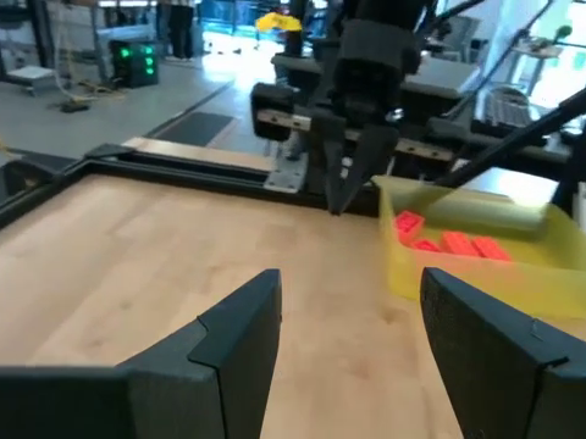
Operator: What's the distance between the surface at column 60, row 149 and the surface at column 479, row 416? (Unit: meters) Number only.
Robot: 3.128
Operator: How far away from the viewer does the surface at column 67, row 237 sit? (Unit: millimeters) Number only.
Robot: 479
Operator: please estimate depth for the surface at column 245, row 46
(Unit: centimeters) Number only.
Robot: 512.7
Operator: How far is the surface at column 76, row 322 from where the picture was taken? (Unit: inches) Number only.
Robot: 14.4
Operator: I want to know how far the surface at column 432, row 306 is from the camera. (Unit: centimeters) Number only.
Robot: 9.2
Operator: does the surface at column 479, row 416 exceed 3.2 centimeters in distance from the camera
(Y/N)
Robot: Y.
